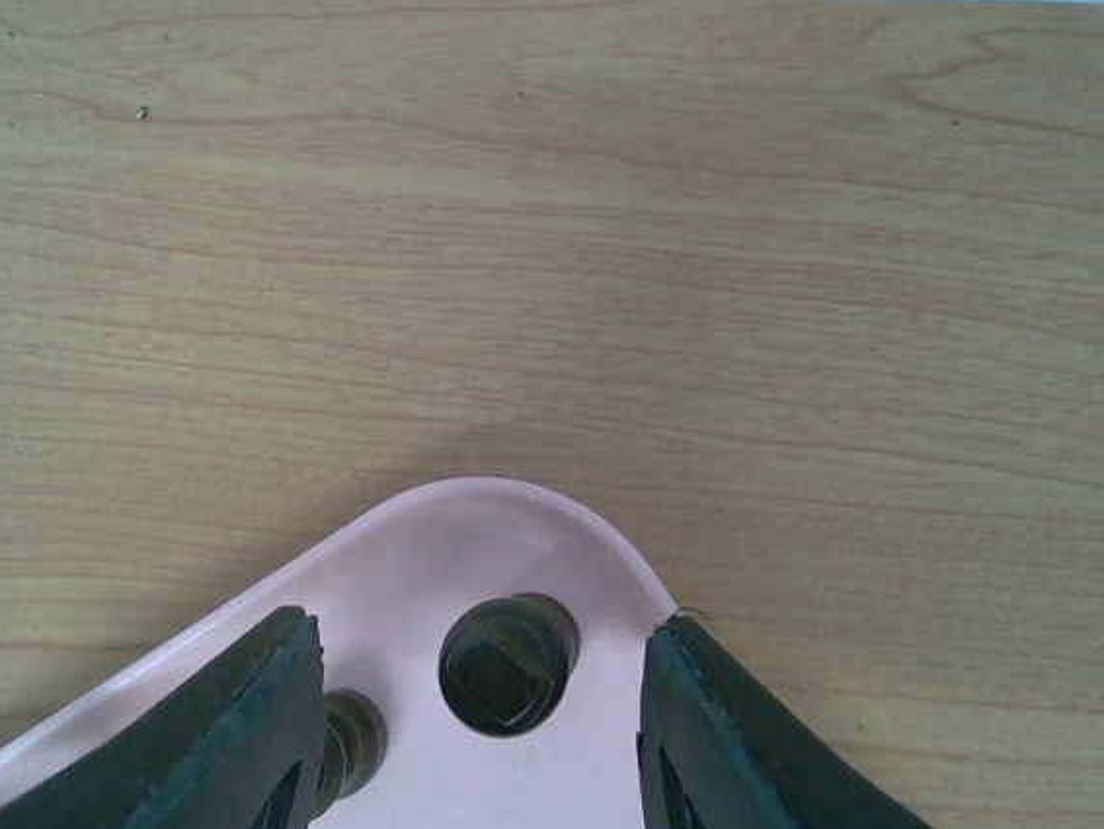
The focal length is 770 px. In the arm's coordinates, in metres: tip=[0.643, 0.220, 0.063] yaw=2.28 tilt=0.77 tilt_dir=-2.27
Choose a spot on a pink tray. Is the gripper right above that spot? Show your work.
Pink tray: pixel (447, 545)
Where the gripper would land: (528, 648)
Offset right in the picture ≈ -0.015 m
Offset up in the picture ≈ 0.018 m
Picture right, in the arm's axes = (cos(yaw), sin(yaw)) = (cos(2.28), sin(2.28)) = (-0.651, 0.759)
Picture up, in the arm's axes = (-sin(yaw), cos(yaw)) = (-0.759, -0.651)
Move = offset right · picture right + offset up · picture up = -0.015 · (-0.651, 0.759) + 0.018 · (-0.759, -0.651) = (-0.004, -0.023) m
Target = tip + move = (0.643, 0.220) + (-0.004, -0.023) = (0.639, 0.197) m
Distance to move = √((-0.004)² + (-0.023)²) = 0.023 m
Lined up (within 0.02 m)? 0.023 ≥ 0.02, so no
